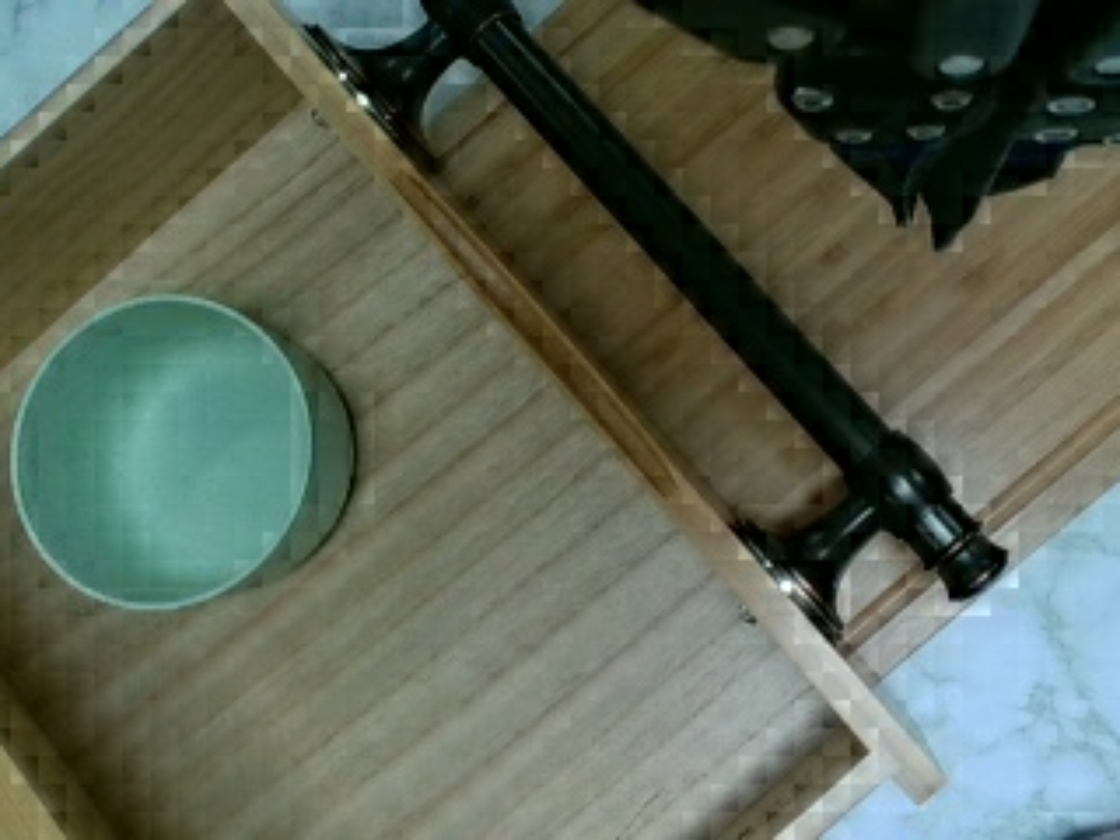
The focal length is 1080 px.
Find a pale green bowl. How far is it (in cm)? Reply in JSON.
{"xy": [173, 453], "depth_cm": 43.1}
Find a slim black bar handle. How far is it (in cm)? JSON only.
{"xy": [708, 288], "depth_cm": 36.6}
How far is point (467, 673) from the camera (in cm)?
42.1
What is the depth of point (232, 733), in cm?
42.5
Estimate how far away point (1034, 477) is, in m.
0.421
